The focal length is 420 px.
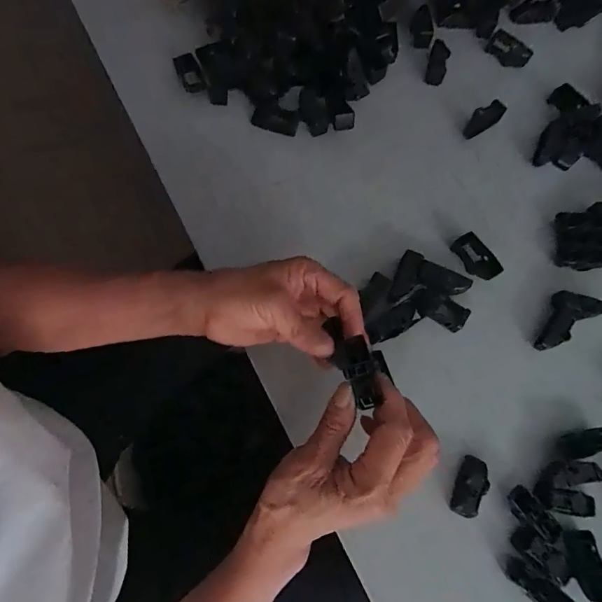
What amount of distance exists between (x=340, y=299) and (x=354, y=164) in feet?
0.667

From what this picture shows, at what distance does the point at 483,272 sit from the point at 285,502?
278 mm

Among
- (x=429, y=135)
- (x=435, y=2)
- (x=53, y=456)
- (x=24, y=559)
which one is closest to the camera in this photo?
(x=24, y=559)

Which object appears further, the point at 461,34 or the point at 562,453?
the point at 461,34

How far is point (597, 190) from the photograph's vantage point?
0.449 m

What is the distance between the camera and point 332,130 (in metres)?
0.451

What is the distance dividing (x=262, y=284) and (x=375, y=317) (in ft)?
0.395

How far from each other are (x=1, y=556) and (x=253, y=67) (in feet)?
1.556

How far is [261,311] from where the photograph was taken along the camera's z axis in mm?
293

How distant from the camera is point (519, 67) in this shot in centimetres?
49.4

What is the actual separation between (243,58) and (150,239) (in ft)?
0.748

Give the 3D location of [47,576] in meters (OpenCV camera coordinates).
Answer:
(-0.132, 0.143, 0.220)

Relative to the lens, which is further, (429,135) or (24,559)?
(429,135)

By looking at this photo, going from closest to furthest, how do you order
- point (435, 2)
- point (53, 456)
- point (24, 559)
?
point (24, 559) < point (53, 456) < point (435, 2)

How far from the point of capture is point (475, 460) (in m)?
0.356

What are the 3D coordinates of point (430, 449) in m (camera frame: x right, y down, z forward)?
(0.082, 0.094, 0.267)

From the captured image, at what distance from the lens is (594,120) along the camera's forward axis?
0.464 m

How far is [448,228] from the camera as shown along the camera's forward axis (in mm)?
421

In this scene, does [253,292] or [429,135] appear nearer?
[253,292]

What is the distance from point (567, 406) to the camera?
37.9 cm

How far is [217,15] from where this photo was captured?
1.533 ft

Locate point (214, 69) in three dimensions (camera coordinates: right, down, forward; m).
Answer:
(-0.096, -0.257, 0.470)

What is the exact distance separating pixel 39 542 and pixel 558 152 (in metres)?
0.556
